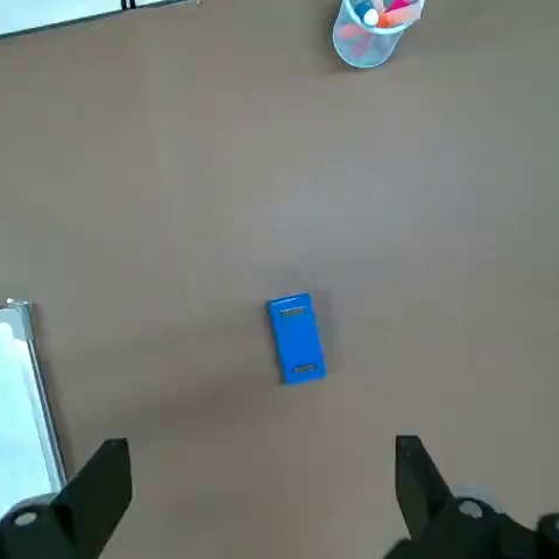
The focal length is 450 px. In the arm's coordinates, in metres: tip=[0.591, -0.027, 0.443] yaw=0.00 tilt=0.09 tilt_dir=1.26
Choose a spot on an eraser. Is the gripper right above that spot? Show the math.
Eraser: at (297, 337)
Where the gripper would land: (277, 315)
Offset right in the picture ≈ 0.024 m
Offset up in the picture ≈ -0.027 m
Picture right, in the arm's axes = (cos(yaw), sin(yaw)) = (cos(0.00), sin(0.00)) = (1.000, 0.000)
Picture up, in the arm's axes = (-sin(yaw), cos(yaw)) = (0.000, 1.000)
Move = offset right × picture right + offset up × picture up = 0.024 × (1.000, 0.000) + (-0.027) × (0.000, 1.000) = (0.024, -0.027) m
New position = tip + move = (0.591, -0.027) + (0.024, -0.027) = (0.615, -0.054) m
Length of the move = √(0.024² + (-0.027)²) = 0.036 m
Lined up (within 0.02 m)? 0.036 ≥ 0.02, so no
